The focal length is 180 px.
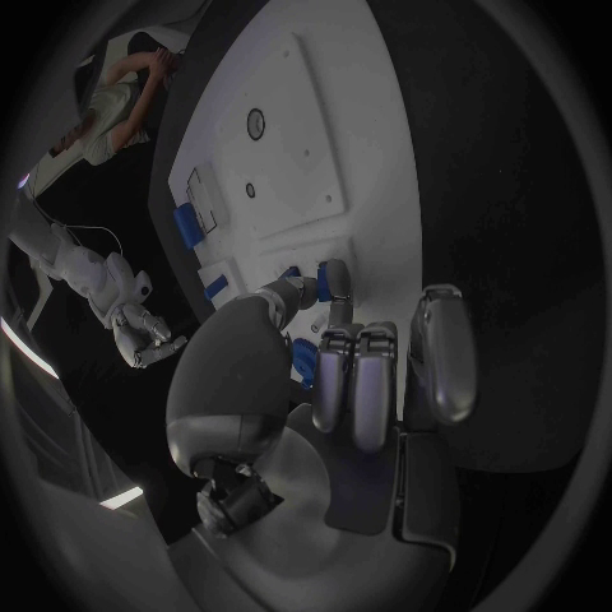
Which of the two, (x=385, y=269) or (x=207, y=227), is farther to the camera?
(x=207, y=227)

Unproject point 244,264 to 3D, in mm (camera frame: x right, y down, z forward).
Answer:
(-89, -47, 226)

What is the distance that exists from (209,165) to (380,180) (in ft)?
0.65

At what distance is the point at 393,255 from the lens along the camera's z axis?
11.5cm

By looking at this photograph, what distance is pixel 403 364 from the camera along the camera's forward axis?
15.5cm

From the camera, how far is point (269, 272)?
7.45 inches

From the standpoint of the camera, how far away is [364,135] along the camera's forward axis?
8.6 centimetres

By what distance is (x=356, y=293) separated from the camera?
14.0 cm

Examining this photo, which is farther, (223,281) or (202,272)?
(202,272)

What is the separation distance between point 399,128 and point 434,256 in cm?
7.1

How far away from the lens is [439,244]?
0.10 m

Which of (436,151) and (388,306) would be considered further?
(388,306)

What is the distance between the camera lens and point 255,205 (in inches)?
6.02

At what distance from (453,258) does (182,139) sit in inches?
13.80

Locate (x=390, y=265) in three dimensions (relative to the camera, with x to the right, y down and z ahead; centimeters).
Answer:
(6.1, -2.5, 12.0)

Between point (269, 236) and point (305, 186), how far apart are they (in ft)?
0.23

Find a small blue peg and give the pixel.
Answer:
[324,283]

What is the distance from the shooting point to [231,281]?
0.805 feet
